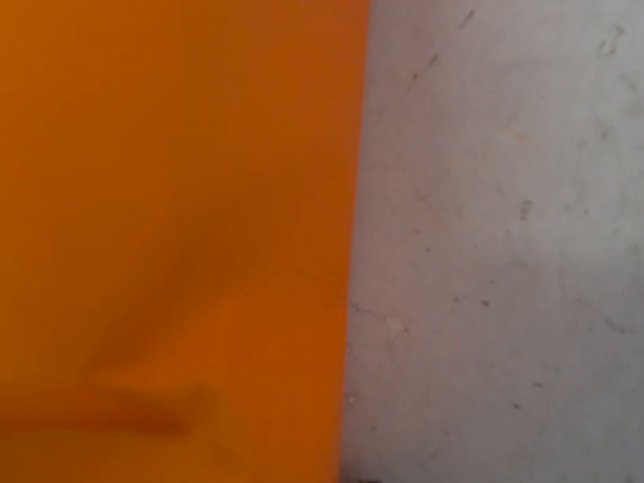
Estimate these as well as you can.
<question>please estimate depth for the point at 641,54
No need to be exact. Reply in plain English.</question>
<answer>The camera sees the point at 641,54 at a depth of 8 cm.</answer>
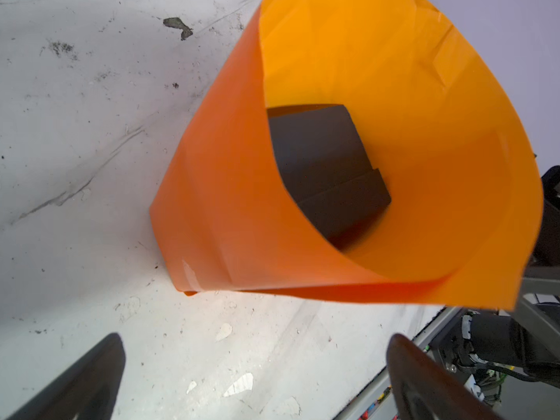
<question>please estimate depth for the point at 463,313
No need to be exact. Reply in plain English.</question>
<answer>The camera sees the point at 463,313 at a depth of 45 cm.</answer>
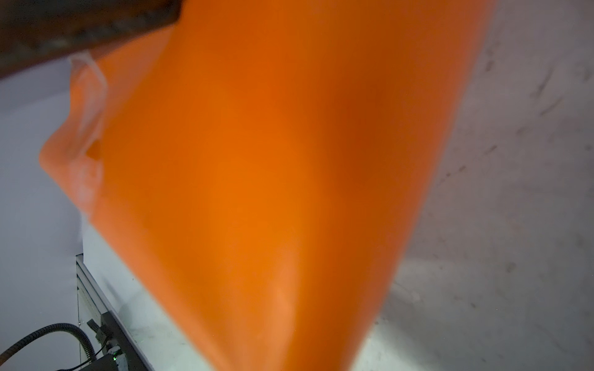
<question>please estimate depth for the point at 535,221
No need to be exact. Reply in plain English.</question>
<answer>The camera sees the point at 535,221 at a depth of 7 cm.</answer>
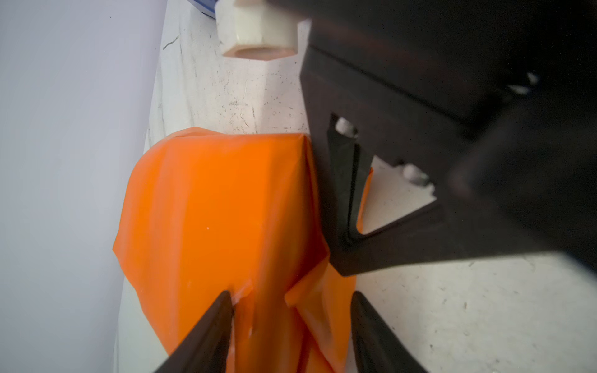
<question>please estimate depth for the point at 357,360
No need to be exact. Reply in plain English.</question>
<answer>The camera sees the point at 357,360 at a depth of 9 cm.</answer>
